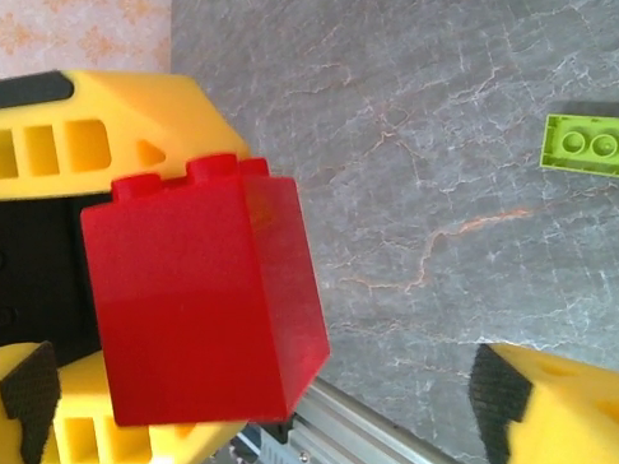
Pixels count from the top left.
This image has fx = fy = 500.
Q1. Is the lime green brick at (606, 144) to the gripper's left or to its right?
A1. Right

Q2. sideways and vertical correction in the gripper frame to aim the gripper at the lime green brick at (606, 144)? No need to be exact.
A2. Right 19 centimetres and down 3 centimetres

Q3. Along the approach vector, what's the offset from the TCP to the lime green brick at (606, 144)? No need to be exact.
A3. 18 centimetres

